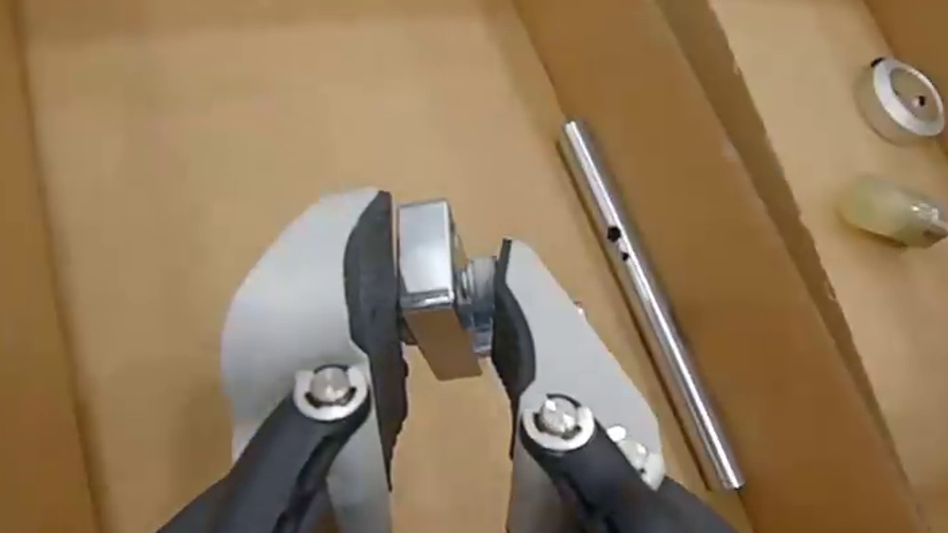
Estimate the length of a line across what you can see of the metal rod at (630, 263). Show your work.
Actual span ≈ 15.0 cm
Endpoints: (568, 123), (731, 490)
Apparent span = √((731 − 568)² + (490 − 123)²) = 402 px
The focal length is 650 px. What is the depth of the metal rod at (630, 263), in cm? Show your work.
Depth = focal length × actual span / apparent span = 650 × 15.0 / 402 = 24.3 cm
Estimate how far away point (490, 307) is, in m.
0.124
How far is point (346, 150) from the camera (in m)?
0.240
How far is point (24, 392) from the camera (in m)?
0.147
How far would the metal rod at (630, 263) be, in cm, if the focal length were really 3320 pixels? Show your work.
Depth = focal length × actual span / apparent span = 3320 × 15.0 / 402 = 123.9 cm
